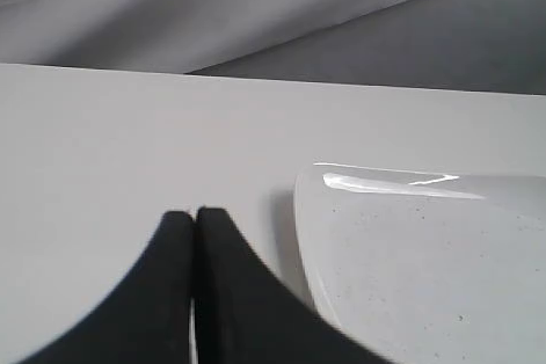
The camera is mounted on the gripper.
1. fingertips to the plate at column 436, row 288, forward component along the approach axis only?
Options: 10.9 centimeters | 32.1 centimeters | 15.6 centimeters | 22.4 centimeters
22.4 centimeters
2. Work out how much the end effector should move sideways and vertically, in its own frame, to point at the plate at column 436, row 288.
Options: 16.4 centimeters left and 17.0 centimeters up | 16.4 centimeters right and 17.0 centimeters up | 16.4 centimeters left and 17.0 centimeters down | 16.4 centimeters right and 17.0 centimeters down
16.4 centimeters right and 17.0 centimeters down
